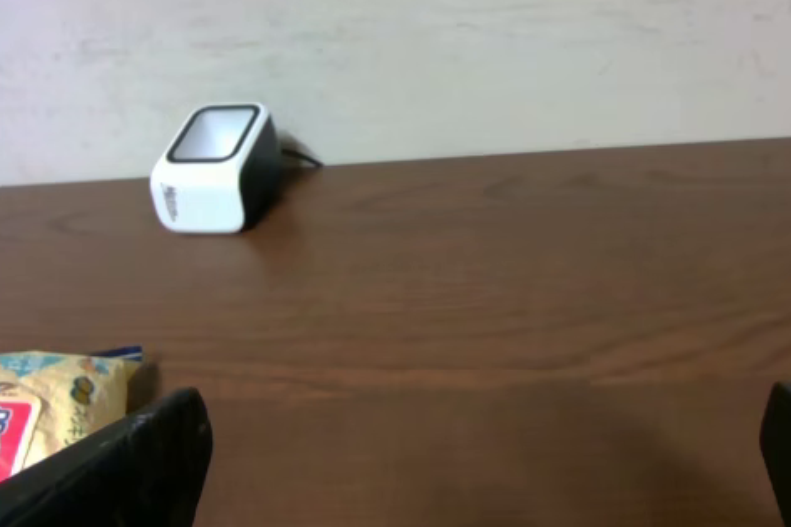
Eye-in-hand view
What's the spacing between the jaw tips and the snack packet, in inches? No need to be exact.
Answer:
Around 11 inches to the snack packet.
